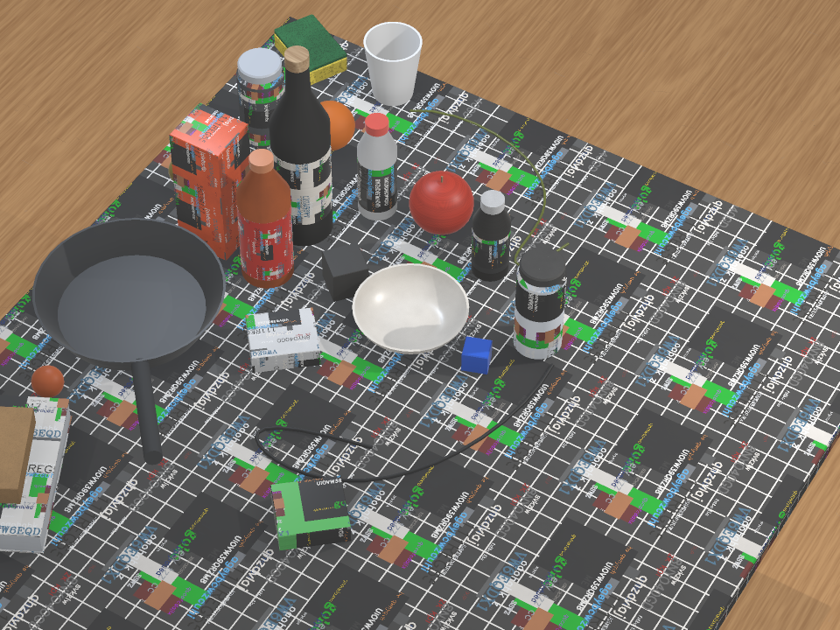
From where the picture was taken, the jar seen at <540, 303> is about 2.93 meters away.
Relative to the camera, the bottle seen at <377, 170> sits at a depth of 3.09 meters.
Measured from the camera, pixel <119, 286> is 3.08 meters away.
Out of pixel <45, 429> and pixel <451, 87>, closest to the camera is pixel <45, 429>.
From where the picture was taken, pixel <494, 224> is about 3.02 meters away.
